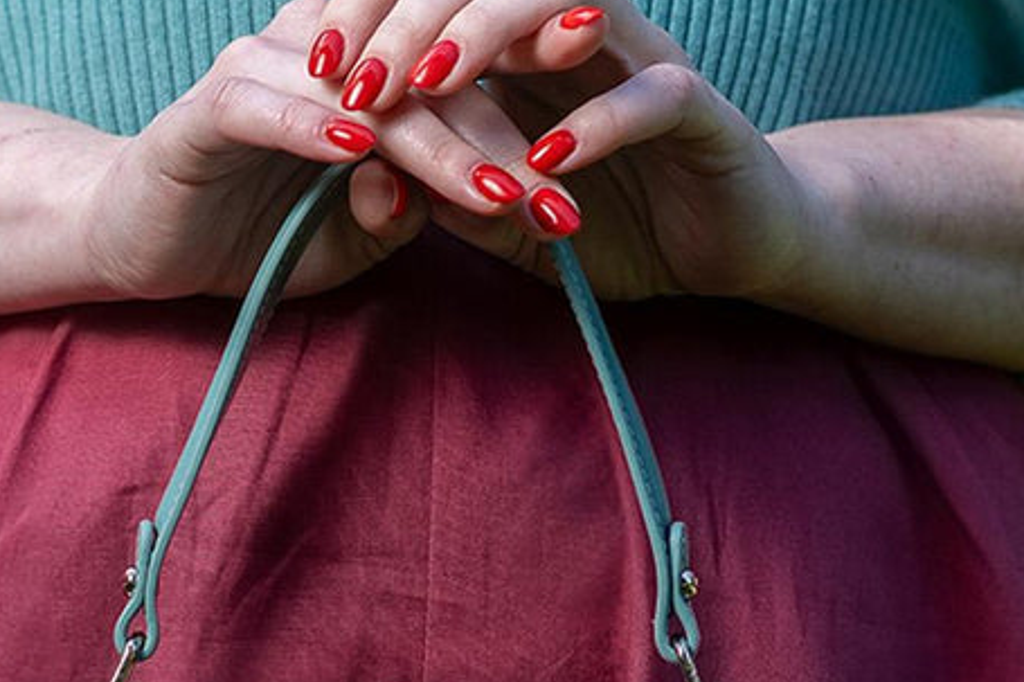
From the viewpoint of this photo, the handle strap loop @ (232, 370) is 0.79 metres away.
